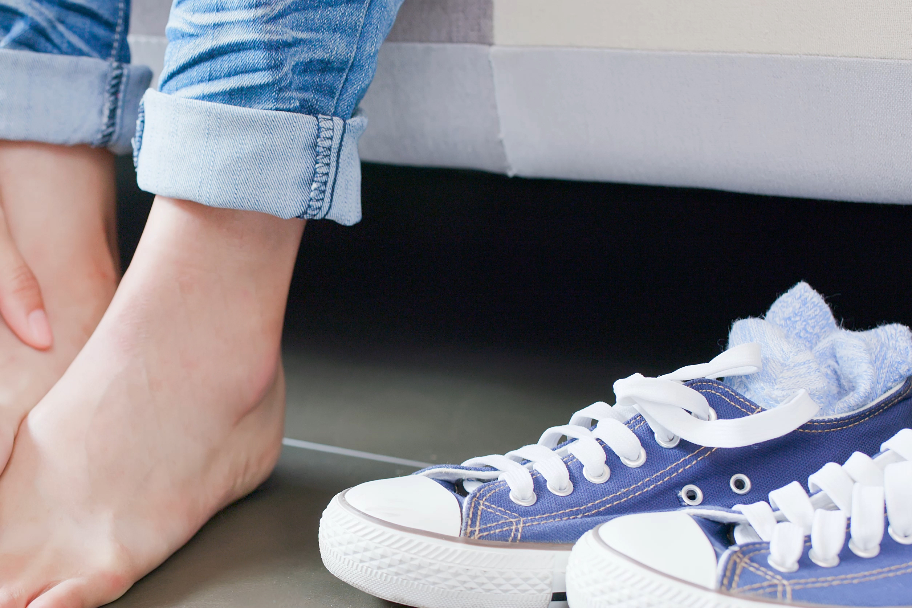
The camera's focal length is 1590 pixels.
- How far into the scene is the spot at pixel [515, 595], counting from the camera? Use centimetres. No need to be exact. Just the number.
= 66
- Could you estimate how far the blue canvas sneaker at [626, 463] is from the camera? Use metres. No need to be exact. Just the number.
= 0.68
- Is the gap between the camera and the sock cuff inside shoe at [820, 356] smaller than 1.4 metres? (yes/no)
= Yes.
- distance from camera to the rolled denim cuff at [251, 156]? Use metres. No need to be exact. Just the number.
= 0.70
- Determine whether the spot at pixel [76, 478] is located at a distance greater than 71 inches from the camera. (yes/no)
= No.
